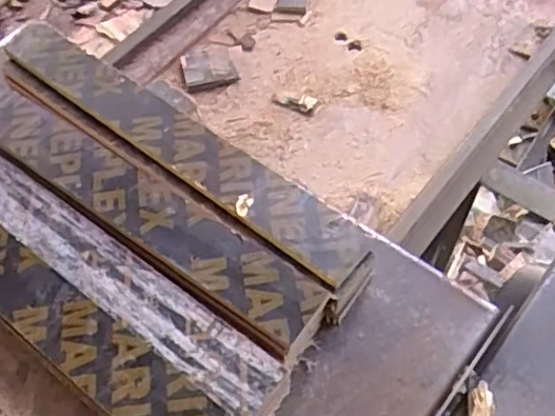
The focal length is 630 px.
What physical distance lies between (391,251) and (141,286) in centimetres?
25.3

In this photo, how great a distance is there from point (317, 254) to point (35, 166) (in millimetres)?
316

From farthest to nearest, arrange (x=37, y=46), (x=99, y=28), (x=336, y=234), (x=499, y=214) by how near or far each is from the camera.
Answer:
(x=99, y=28) > (x=499, y=214) > (x=37, y=46) > (x=336, y=234)

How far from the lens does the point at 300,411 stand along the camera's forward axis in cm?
56.8

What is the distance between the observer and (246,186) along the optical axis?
63.5cm

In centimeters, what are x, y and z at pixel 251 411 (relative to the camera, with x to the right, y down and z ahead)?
(-2.2, 17.0, 52.7)

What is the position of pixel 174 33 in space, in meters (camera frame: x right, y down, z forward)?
(-0.153, -0.259, 0.928)

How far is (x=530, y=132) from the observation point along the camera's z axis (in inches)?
53.74

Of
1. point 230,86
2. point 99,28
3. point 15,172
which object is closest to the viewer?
point 15,172

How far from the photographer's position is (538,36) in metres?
0.904

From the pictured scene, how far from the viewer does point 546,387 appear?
0.578m

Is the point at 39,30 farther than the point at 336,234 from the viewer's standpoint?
Yes

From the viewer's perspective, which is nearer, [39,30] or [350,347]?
[350,347]

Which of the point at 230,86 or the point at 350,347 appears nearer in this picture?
the point at 350,347

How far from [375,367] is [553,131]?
0.943 m

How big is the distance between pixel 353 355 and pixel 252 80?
452mm

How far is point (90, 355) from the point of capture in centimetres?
54.3

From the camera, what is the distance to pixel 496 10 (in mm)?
940

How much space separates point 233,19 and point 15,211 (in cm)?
47.3

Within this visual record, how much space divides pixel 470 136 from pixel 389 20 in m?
0.262

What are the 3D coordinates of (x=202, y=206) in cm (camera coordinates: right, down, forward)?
(-7.6, -0.1, 63.2)

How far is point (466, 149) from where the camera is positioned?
0.768 m

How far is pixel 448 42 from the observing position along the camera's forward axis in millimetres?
919
